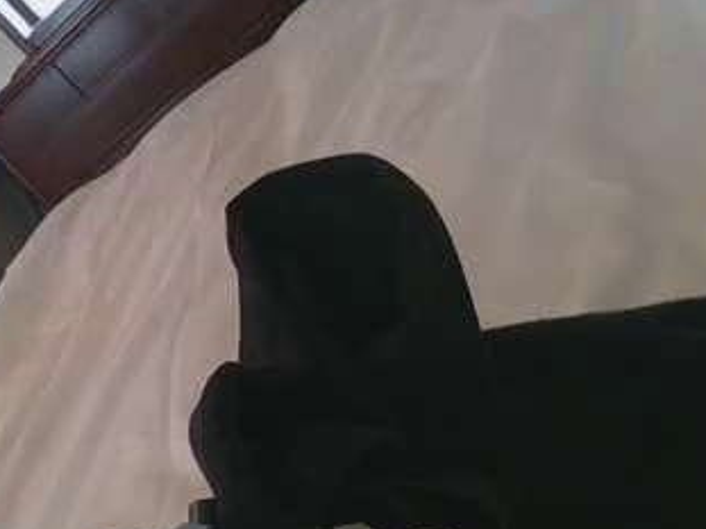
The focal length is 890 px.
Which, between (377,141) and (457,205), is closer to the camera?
(457,205)

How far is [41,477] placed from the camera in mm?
605

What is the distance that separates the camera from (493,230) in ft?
1.553

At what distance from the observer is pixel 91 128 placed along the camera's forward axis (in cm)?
298.4

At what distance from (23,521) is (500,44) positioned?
46.7cm

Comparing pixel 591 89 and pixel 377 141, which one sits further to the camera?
pixel 377 141

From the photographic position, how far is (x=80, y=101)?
294.6 cm

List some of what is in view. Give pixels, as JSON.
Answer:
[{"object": "black cloth", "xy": [350, 328]}]

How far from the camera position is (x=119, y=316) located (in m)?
0.782

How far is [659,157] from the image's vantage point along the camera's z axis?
1.452ft

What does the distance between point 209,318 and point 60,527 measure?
0.173m

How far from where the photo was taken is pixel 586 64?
0.554 meters

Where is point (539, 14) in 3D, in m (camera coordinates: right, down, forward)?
(0.126, -0.172, 0.652)

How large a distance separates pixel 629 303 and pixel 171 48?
273.5cm

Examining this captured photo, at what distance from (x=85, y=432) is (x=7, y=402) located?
25.3cm

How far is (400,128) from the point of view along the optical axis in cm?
66.6

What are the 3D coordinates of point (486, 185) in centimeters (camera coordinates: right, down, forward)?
(7.2, -4.3, 51.2)
